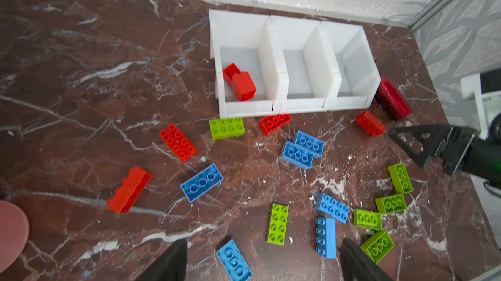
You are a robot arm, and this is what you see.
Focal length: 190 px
With the camera turning rightward, would whatever is at the centre of the current view leave the shot earlier or later than the green lego located at (378, 244)?
Options: later | earlier
earlier
With the camera looking straight north, which compass direction, west or east, leads from the red lego located at (120, 203) toward the green lego located at (378, 244)?
Options: west | east
east
If paint floods the photo upward from the bottom, does the red lego located at (120, 203) stay clear of it longer than the blue lego located at (233, 263)?
Options: no | yes
yes
Would a block dropped immediately to the image-right of the blue lego located at (233, 263) crowd the space between the blue lego located at (233, 263) and the red lego located at (120, 203)?
Options: yes | no
no
In image coordinates where y increases downward, which object has the smaller y value: the blue lego located at (233, 263) or the red lego located at (120, 203)?
Options: the red lego | the blue lego
the red lego
